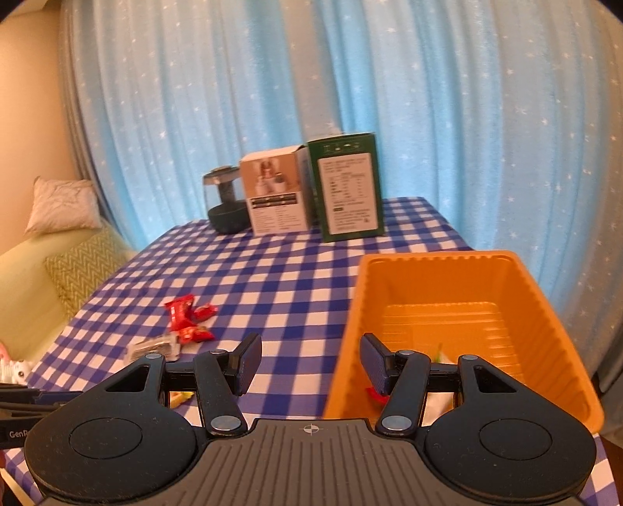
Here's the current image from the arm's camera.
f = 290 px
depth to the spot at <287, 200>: 63 centimeters
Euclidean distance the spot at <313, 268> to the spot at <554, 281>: 88 centimeters
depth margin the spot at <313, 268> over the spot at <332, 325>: 13 centimeters
